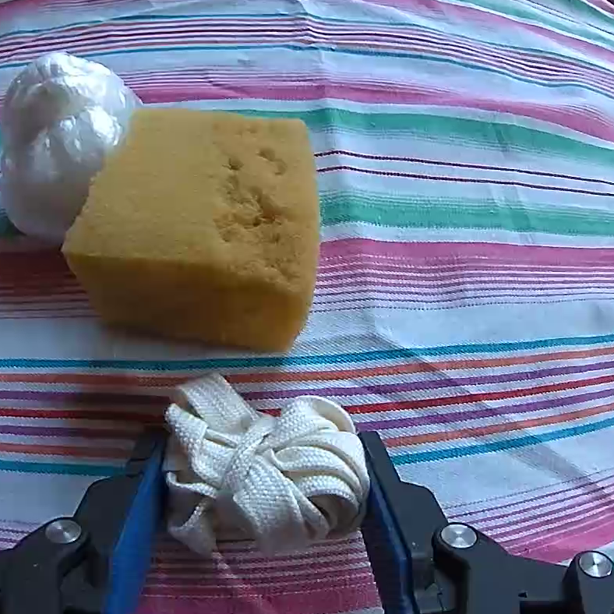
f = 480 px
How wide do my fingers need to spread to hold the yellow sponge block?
5.9 cm.
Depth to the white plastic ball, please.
12.6 cm.
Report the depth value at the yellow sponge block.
11.1 cm.
